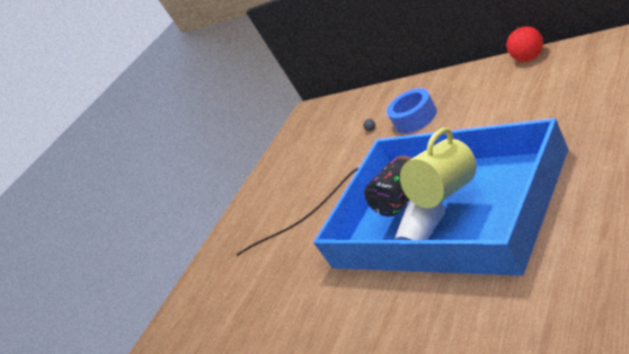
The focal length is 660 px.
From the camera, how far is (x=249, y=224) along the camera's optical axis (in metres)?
1.592

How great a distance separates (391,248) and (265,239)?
425 millimetres

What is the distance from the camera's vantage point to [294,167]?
169.3 centimetres

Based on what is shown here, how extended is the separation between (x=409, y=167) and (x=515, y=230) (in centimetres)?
22.1

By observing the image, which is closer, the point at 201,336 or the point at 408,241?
the point at 408,241

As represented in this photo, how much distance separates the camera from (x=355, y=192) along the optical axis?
1357mm

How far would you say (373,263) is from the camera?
1.214 meters

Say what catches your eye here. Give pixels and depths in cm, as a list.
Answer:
- mug [437, 170]: 111.2 cm
- jar [387, 188]: 119.6 cm
- cup [419, 221]: 117.2 cm

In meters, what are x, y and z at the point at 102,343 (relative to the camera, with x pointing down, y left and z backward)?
(0.680, 0.867, -2.746)

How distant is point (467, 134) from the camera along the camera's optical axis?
1.285m

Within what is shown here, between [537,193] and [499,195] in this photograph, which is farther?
[499,195]

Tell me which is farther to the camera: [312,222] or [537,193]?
[312,222]

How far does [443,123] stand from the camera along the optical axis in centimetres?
148.7

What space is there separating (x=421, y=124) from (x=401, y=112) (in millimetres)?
89

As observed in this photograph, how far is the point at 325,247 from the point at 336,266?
0.056 meters

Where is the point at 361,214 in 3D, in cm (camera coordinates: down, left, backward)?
(7.8, -9.7, -136.6)

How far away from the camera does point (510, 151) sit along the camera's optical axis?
126.3cm

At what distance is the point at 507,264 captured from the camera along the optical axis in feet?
3.378
